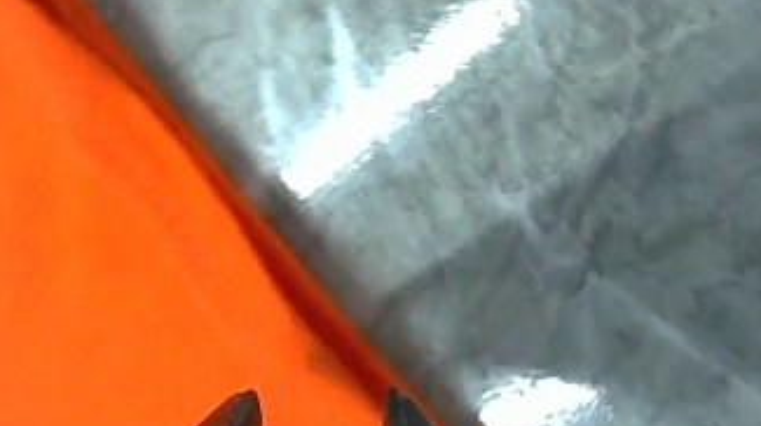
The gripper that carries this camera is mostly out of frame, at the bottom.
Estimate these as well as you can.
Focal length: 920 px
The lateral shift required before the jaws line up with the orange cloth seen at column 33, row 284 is 6.1 cm to the left.
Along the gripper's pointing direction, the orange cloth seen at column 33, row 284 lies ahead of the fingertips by 4.4 cm.
